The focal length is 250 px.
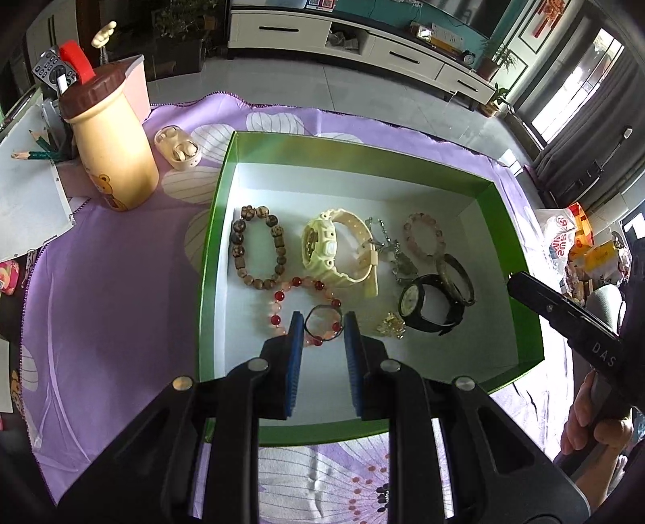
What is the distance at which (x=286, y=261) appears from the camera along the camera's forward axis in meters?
0.207

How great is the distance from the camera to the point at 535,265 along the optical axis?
0.997ft

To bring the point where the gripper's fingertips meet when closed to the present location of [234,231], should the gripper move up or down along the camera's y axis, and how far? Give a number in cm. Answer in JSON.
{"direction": "up", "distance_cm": 5.6}

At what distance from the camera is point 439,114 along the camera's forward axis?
137.2cm

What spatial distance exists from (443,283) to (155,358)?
0.846 feet

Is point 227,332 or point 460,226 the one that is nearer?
point 227,332

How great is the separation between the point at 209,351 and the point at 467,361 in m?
0.234

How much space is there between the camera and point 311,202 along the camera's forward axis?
0.238 metres

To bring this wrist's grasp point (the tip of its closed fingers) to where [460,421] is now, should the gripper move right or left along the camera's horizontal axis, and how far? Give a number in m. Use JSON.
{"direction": "right", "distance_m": 0.041}

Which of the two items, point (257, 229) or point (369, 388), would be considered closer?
point (369, 388)

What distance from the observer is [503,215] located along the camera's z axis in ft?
0.704

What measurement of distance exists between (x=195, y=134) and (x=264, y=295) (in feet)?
0.727

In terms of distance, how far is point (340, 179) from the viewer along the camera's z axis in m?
0.225

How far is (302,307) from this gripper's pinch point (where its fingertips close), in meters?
0.066

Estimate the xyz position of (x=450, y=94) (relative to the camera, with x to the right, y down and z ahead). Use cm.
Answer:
(101.6, -128.7, 146.9)

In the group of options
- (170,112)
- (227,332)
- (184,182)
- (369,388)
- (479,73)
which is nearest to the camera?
(369,388)

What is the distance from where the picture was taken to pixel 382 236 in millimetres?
242

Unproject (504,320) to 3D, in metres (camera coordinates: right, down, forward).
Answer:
(0.195, 0.070, 0.207)

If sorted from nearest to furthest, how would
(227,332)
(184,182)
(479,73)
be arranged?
(227,332) < (184,182) < (479,73)

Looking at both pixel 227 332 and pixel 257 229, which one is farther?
pixel 257 229

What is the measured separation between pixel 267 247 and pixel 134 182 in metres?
0.147

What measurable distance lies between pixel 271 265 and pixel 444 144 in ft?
1.191

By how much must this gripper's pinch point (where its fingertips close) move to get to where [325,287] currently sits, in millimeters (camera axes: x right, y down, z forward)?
(2, -8, 75)

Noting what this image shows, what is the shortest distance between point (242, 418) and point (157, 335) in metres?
0.151

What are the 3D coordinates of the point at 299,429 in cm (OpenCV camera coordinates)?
(-1.3, 9.5, 11.2)

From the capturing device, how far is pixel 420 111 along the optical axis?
4.291 feet

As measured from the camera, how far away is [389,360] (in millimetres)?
82
